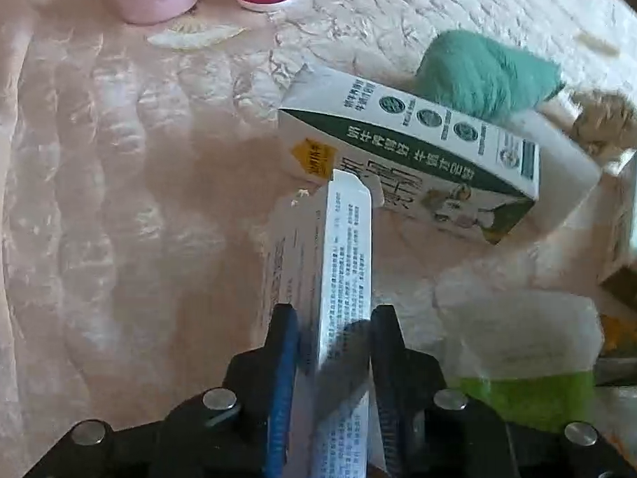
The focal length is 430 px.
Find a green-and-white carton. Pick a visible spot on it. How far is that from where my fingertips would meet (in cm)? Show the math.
Where the fingertips would meet: at (331, 329), depth ~ 13.1 cm
Green-and-white carton: at (444, 168), depth ~ 17.9 cm
Ahead = object depth - fingertip depth = 17.9 - 13.1 = 4.8 cm
Right of the fingertips ~ 4.8 cm
Down from the fingertips ~ -5.5 cm
Distance = sqrt(ahead**2 + right**2 + down**2) = sqrt(4.8**2 + 4.8**2 + (-5.5)**2) = 8.7 cm
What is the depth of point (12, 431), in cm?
13.2
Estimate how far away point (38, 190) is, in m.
0.20
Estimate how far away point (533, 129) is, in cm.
20.9
